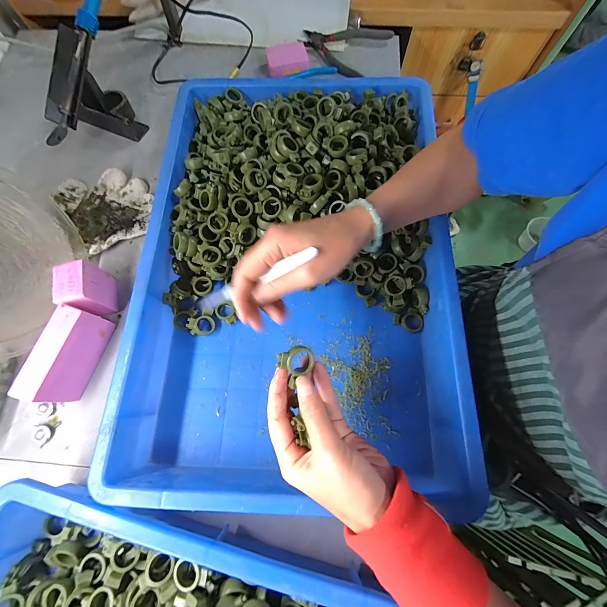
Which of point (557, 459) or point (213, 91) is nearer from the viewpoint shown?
point (557, 459)

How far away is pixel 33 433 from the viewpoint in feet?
1.188

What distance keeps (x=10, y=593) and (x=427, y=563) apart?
0.386 m

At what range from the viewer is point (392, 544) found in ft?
0.674

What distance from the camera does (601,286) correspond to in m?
0.203

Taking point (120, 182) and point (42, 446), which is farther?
point (120, 182)

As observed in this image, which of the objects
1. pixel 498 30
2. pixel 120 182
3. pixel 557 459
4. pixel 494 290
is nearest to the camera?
pixel 557 459

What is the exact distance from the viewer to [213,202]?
0.381 m

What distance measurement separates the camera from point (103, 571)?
0.952 ft

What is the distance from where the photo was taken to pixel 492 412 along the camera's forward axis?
14.37 inches

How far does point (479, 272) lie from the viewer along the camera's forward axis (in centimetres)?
49.7

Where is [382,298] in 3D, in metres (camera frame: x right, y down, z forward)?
(0.110, -0.007, 0.405)

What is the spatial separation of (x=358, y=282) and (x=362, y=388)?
0.137m

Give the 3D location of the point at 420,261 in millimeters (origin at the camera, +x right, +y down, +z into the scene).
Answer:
(153, -56, 381)

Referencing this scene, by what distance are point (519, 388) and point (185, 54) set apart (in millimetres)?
815

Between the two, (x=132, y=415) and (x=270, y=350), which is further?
(x=270, y=350)

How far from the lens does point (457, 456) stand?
291 mm

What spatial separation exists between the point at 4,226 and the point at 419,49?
89.3 cm

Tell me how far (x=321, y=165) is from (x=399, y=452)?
36.9 cm

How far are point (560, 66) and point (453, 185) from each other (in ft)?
0.354

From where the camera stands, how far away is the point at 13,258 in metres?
0.396

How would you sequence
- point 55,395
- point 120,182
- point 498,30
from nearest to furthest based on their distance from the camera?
1. point 55,395
2. point 120,182
3. point 498,30

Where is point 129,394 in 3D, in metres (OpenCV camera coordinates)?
(-0.187, 0.097, 0.312)
